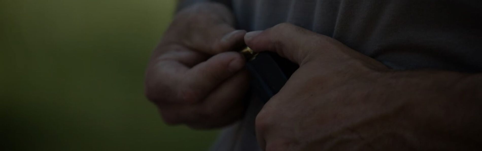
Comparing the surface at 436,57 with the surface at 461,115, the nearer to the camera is the surface at 461,115.
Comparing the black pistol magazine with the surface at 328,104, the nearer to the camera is the surface at 328,104.
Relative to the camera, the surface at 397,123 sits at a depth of 0.342 m.
